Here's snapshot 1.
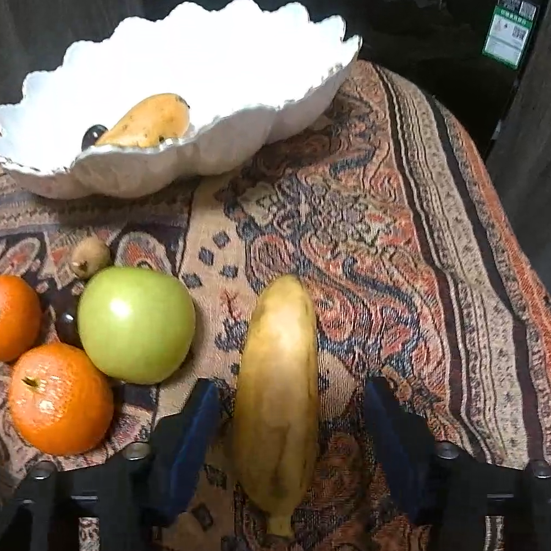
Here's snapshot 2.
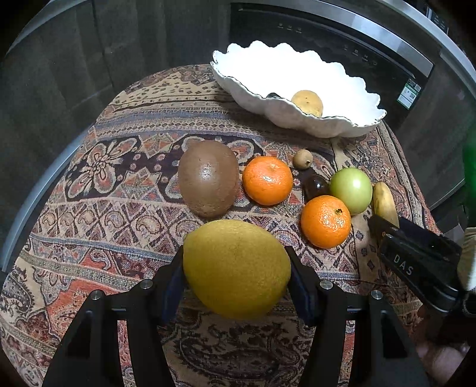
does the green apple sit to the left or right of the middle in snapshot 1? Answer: left
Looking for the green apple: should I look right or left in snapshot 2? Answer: right
